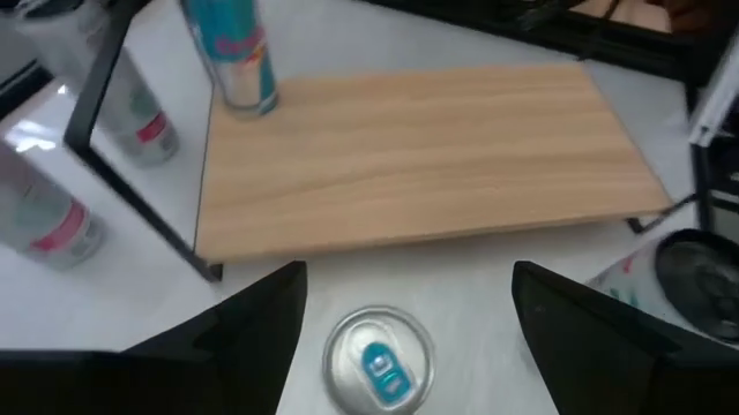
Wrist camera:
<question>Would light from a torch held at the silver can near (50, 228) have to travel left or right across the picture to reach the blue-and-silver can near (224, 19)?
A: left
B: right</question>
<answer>B</answer>
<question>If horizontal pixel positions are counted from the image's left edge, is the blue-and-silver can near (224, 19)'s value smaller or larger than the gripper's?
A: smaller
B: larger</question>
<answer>A</answer>
